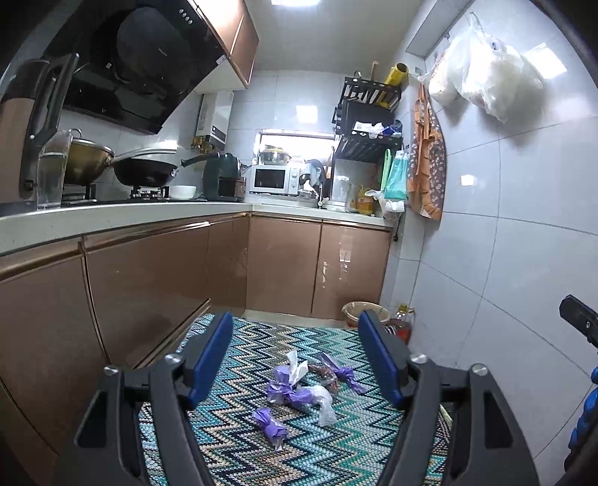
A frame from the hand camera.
Question: So how far away from us is pixel (285, 322) in this picture?
Answer: 5.0 feet

Question: Distance of pixel (424, 229) from the lens?
Answer: 3.8 feet

Question: What's the camera-distance offset of pixel (227, 100) beyond pixel (355, 311)?
Answer: 0.8 feet

Question: From where this photo was taken, how far away is pixel (205, 195)?
Answer: 4.5 feet

Question: If I'm looking through this camera, how far away is pixel (335, 221)?
Answer: 4.5 feet

Question: Please determine how far apart pixel (355, 311) and pixel (205, 195) are.
Answer: 3.9 feet

Question: Measure the straight-line distance from pixel (285, 322) to pixel (335, 221).
Answer: 2.5 feet

Question: From where this photo was taken, how far away is pixel (188, 153)?
Answer: 4.8 feet

